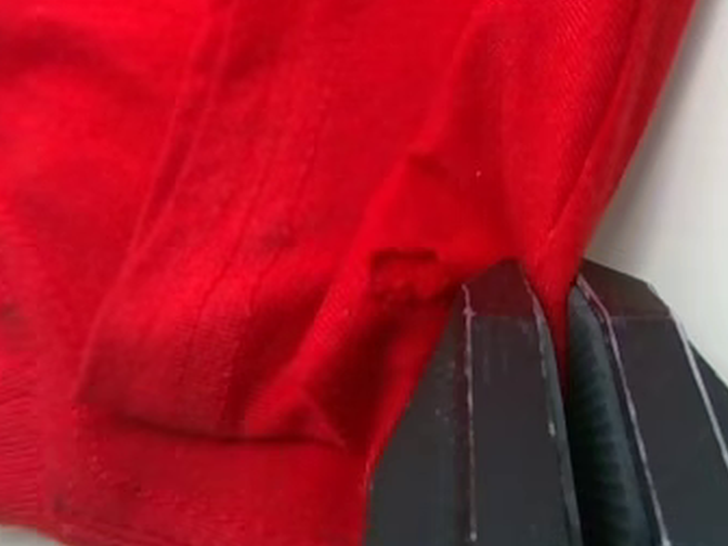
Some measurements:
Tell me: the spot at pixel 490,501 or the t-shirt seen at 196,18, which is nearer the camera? the spot at pixel 490,501
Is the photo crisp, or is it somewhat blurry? The photo is somewhat blurry, with soft detail across much of it.
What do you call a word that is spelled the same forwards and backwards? It is called a palindrome.
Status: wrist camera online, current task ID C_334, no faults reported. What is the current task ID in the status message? The current task ID is C_334.
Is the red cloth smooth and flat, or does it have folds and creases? The red cloth has folds and creases in it.
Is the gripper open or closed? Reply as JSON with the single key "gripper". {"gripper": "closed"}
